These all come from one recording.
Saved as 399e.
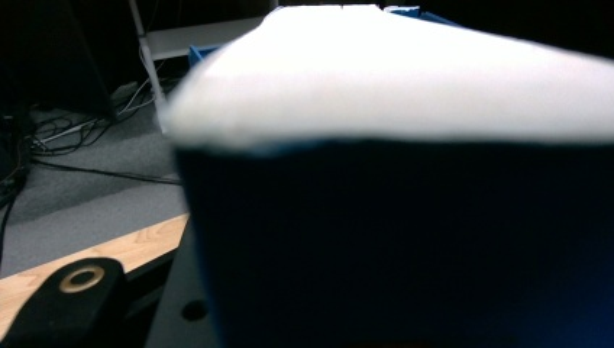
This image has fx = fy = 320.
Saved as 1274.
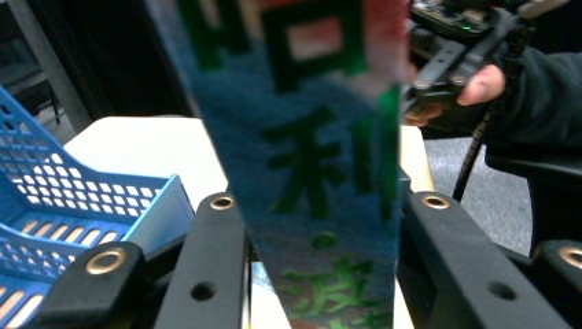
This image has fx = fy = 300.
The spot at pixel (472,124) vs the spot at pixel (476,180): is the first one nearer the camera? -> Yes
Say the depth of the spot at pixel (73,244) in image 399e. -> 1.14 m
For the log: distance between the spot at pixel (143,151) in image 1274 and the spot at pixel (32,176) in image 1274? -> 0.16 m
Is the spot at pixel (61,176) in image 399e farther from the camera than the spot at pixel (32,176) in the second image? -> Yes
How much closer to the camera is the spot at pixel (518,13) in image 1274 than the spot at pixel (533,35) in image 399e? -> 0.86 m
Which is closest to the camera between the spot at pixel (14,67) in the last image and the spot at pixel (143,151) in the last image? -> The spot at pixel (143,151) in the last image
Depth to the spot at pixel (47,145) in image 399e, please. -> 1.54 m
